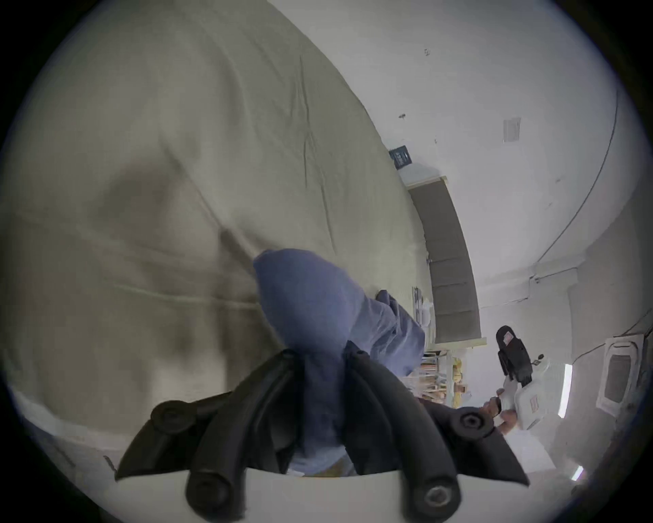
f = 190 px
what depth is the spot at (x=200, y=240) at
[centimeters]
Its depth is about 11.0 centimeters.
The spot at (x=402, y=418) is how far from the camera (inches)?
Around 1.8 inches.
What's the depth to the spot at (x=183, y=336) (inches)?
Close to 3.5 inches.
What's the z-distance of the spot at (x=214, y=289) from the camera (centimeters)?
The depth is 11.4 centimeters.
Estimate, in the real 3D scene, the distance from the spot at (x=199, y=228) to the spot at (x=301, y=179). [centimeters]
roughly 14.2 centimeters
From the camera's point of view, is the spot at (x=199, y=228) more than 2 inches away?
yep
